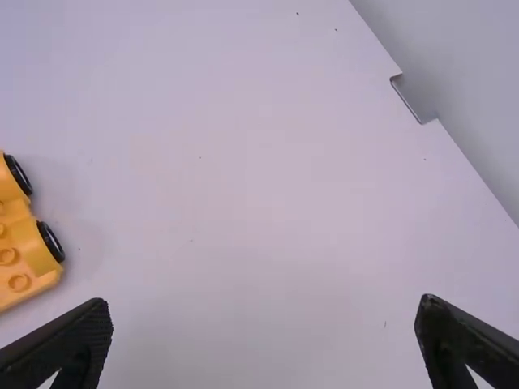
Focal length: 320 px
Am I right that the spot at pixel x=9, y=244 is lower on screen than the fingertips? No.
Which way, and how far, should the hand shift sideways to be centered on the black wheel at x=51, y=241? Left by 122 millimetres.
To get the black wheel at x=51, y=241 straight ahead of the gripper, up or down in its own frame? Down.
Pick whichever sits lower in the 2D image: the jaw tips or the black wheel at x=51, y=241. The jaw tips.
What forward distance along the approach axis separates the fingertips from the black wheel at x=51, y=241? Roughly 83 millimetres.
